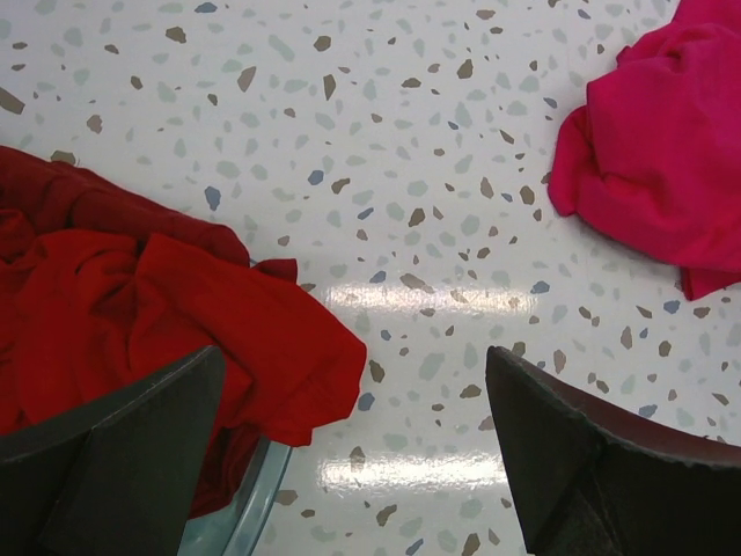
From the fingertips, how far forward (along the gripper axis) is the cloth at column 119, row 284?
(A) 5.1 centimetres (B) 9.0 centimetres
(B) 9.0 centimetres

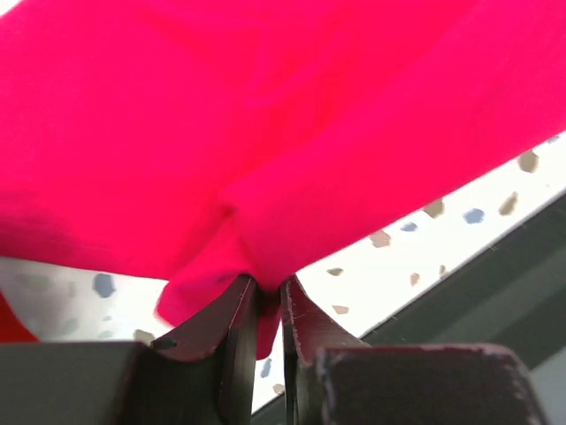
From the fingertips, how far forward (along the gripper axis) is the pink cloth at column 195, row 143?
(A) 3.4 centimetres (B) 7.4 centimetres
(B) 7.4 centimetres

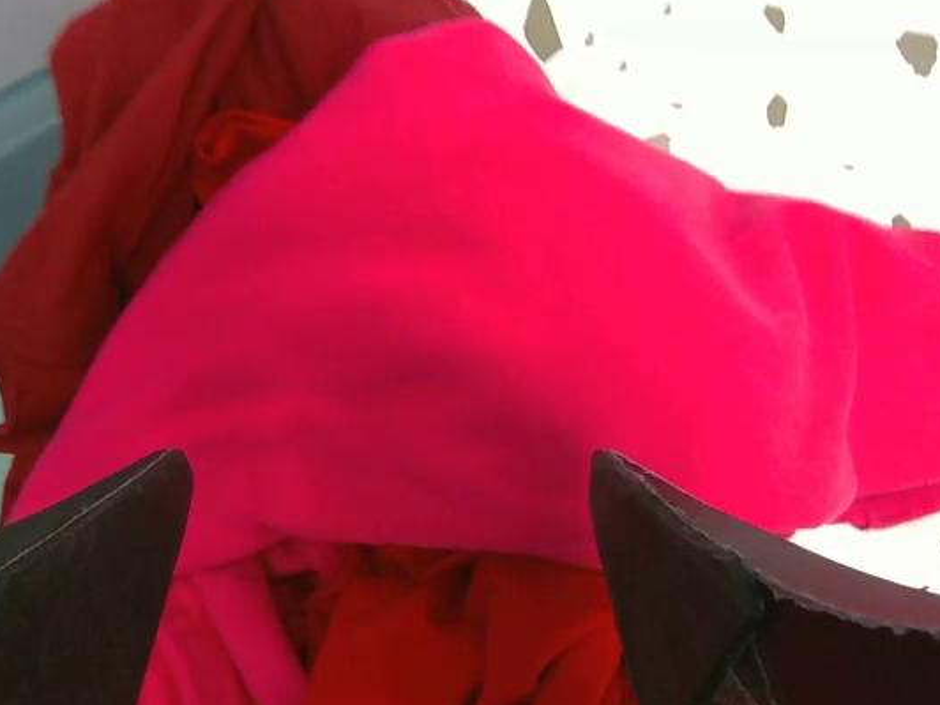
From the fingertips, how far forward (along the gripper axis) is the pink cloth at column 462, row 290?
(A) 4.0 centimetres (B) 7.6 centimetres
(A) 4.0 centimetres

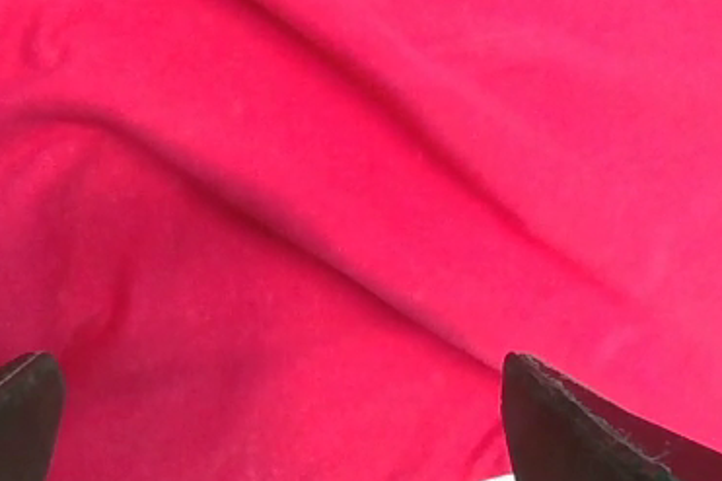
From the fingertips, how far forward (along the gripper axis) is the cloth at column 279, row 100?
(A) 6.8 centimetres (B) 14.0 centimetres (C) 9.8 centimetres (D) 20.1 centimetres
(C) 9.8 centimetres

